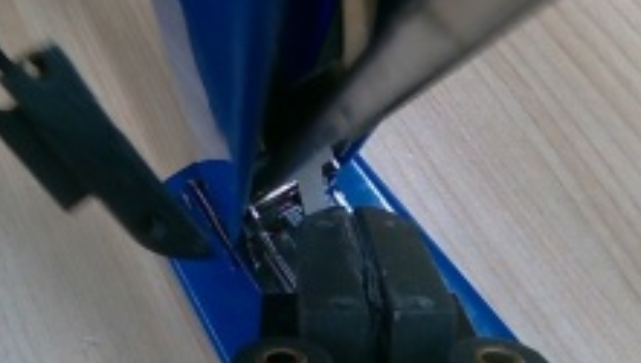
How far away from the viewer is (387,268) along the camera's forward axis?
0.082 meters

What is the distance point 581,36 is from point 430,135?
52 millimetres

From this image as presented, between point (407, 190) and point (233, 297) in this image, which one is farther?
point (407, 190)

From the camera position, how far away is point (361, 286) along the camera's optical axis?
0.080 meters

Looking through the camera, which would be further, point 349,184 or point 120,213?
point 349,184

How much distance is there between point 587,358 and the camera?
0.450ft

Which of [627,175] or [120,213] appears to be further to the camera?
[627,175]

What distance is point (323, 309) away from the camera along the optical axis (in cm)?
7.6

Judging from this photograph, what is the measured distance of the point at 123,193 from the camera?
0.304 feet

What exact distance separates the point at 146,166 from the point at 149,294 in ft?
0.184

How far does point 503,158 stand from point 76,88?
0.346 feet

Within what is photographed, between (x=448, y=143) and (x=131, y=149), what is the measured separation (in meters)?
0.089

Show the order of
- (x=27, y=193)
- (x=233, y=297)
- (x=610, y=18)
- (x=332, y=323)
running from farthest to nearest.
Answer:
(x=610, y=18) > (x=27, y=193) > (x=233, y=297) > (x=332, y=323)

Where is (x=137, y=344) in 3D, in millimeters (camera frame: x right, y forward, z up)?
(-41, 136, -36)

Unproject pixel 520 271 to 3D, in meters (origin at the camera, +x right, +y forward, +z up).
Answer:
(0.046, 0.145, -0.021)

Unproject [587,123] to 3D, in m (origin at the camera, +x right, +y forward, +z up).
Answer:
(0.067, 0.162, 0.014)

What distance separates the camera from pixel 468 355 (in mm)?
72

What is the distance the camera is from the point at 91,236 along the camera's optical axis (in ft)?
0.481

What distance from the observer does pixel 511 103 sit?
0.538ft

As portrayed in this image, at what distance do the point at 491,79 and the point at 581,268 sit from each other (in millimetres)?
53

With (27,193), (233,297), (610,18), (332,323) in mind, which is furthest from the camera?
(610,18)

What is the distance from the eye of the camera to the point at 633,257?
14.7 cm

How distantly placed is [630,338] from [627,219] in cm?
2.9
